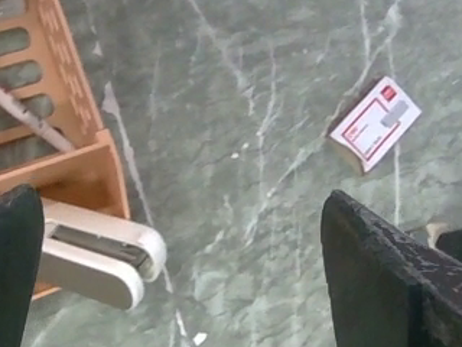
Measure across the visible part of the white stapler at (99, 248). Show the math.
Real size ≈ 4.3 cm
Edge pixels: (87, 296), (108, 216)
Size in the image = √((108 - 87)² + (296 - 216)²) = 83 px
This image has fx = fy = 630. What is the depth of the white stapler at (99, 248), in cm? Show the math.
Depth = focal length · real size / size in the image = 630 · 4.3 / 83 = 32.6 cm
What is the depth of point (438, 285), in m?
0.087
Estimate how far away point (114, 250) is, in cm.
32.5
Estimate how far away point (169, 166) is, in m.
0.417
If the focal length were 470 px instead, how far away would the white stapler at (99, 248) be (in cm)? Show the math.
Depth = focal length · real size / size in the image = 470 · 4.3 / 83 = 24.3 cm
